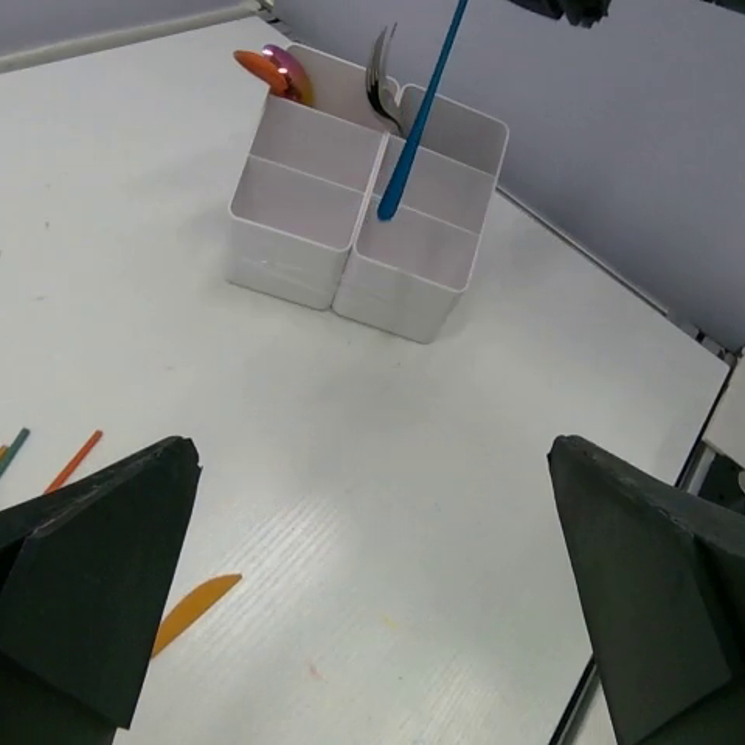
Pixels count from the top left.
If the orange spoon at pixel (256,64) were pulled directly toward the grey utensil at pixel (385,90), would it move to the right or left in the image? right
If the image were spun a whole turn in its own plane, would the orange spoon at pixel (256,64) lie to the left or right of the grey utensil at pixel (385,90)? left
